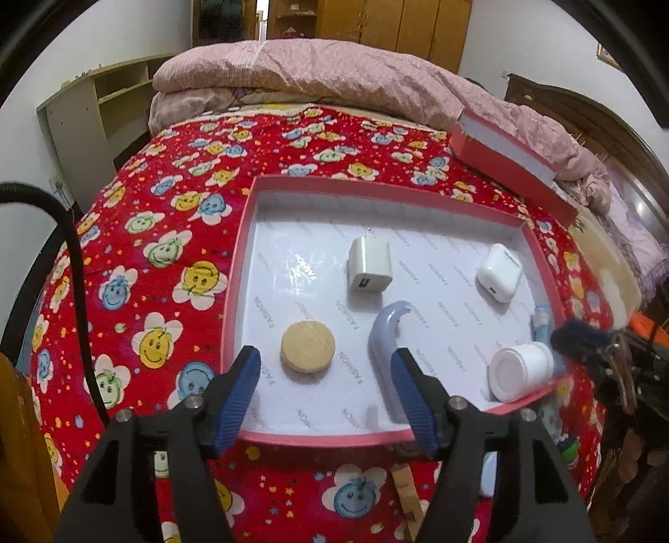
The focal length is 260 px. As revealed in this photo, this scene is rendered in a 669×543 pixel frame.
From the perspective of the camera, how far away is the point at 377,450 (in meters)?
0.13

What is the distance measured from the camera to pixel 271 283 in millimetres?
169

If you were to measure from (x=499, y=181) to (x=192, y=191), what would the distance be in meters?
0.45

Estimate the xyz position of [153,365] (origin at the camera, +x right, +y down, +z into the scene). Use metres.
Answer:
(-0.110, 0.051, 0.133)

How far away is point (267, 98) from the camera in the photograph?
1.713 feet

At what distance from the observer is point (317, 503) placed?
10.9cm

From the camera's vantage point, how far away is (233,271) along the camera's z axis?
134 mm

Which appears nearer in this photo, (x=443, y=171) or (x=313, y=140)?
(x=313, y=140)

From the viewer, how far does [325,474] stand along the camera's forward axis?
119 millimetres

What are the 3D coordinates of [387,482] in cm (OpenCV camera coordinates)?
(3.9, 12.0, 11.9)

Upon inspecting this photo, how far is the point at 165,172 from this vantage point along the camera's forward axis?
0.25 m

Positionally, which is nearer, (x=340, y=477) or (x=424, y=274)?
(x=340, y=477)

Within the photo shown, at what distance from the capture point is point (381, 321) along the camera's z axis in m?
0.15

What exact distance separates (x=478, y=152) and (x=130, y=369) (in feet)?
1.65

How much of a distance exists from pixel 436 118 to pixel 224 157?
0.60 m

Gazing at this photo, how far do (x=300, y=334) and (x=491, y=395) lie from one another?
151 millimetres

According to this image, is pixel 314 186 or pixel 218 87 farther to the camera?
pixel 218 87
